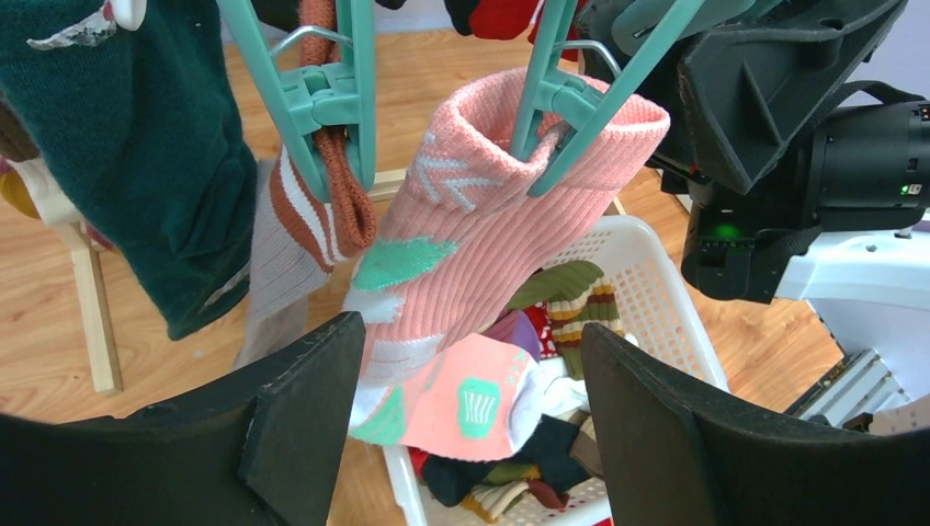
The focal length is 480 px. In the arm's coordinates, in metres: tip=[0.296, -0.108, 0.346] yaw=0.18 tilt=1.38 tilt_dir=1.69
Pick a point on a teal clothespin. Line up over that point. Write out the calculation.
Teal clothespin: at (559, 93)
Going straight down, the gripper lands at: (390, 409)
Gap right in the picture: about -0.004 m
Gap up in the picture: about 0.028 m
Picture right, in the arm's axes = (cos(yaw), sin(yaw)) = (cos(0.18), sin(0.18)) = (0.984, 0.179)
Picture up, in the arm's axes = (-sin(yaw), cos(yaw)) = (-0.179, 0.984)
Move = gap right * picture right + gap up * picture up = -0.004 * (0.984, 0.179) + 0.028 * (-0.179, 0.984) = (-0.009, 0.027) m
New position = tip + move = (0.296, -0.108) + (-0.009, 0.027) = (0.287, -0.081) m
Length of the move = sqrt((-0.009)^2 + 0.027^2) = 0.028 m
Lined up before moving (within 0.02 m)? 0.028 >= 0.02, so no
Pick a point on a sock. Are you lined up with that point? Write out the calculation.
Sock: at (460, 413)
Going straight down, the gripper lands at: (390, 409)
Gap right in the picture: about 0.062 m
Gap up in the picture: about 0.014 m
Picture right, in the arm's axes = (cos(yaw), sin(yaw)) = (cos(0.18), sin(0.18)) = (0.984, 0.179)
Picture up, in the arm's axes = (-sin(yaw), cos(yaw)) = (-0.179, 0.984)
Move = gap right * picture right + gap up * picture up = 0.062 * (0.984, 0.179) + 0.014 * (-0.179, 0.984) = (0.059, 0.025) m
New position = tip + move = (0.296, -0.108) + (0.059, 0.025) = (0.355, -0.083) m
Length of the move = sqrt(0.059^2 + 0.025^2) = 0.064 m
Lined up (within 0.02 m)? 0.064 >= 0.02, so no
